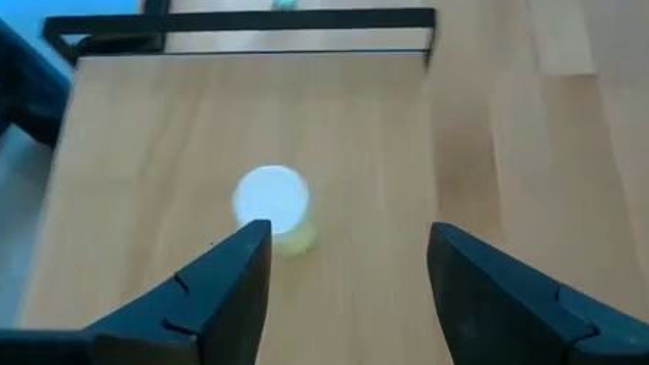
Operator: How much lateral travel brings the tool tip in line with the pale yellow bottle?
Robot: left 0.9 inches
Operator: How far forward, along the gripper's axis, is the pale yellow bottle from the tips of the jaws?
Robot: 2.4 inches
